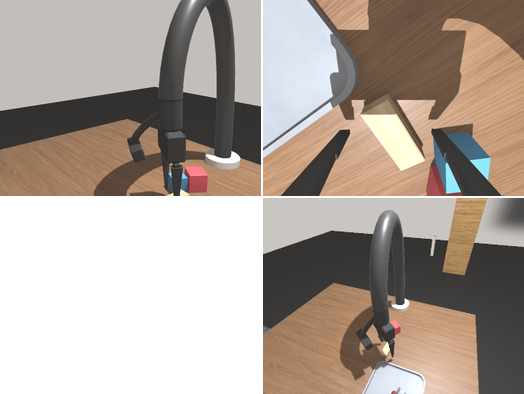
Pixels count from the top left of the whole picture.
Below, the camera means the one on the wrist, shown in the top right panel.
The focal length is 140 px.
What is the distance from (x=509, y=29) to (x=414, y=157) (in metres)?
0.124

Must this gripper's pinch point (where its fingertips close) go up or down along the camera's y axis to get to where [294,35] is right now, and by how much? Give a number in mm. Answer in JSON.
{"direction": "up", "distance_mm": 72}

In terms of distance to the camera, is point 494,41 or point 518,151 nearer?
point 494,41

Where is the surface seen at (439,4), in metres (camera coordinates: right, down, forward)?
(0.032, -0.065, 0.097)

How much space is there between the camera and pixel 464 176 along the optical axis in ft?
0.221

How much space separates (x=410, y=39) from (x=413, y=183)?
0.150 metres

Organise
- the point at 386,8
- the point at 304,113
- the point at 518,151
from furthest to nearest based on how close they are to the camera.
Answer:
1. the point at 518,151
2. the point at 304,113
3. the point at 386,8

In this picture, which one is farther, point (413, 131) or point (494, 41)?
point (413, 131)

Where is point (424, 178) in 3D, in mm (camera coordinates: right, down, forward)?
(35, 90, 155)

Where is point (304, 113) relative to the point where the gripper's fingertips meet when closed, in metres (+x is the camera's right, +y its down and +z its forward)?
(-0.075, -0.014, 0.006)

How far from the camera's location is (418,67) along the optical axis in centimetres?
11.2

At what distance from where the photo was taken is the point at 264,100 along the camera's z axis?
0.382 feet

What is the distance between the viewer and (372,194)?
16.2 centimetres

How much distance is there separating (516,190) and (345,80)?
22.7 cm

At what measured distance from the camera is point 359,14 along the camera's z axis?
9.8cm

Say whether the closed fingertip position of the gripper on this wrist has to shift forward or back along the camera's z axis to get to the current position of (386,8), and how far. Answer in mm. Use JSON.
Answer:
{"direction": "back", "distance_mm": 18}

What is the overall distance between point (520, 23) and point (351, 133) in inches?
6.38

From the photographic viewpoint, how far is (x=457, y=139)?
126mm

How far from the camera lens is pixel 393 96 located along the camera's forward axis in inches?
4.73

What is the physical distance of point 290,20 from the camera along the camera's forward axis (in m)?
0.096

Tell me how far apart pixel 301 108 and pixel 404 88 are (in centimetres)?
9.1

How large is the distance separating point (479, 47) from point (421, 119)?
0.243 ft

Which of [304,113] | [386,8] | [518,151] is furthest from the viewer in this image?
[518,151]

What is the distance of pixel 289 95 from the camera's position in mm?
115

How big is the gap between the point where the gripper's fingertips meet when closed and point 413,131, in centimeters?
2.8

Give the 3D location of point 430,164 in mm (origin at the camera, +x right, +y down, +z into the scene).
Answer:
(39, 71, 148)
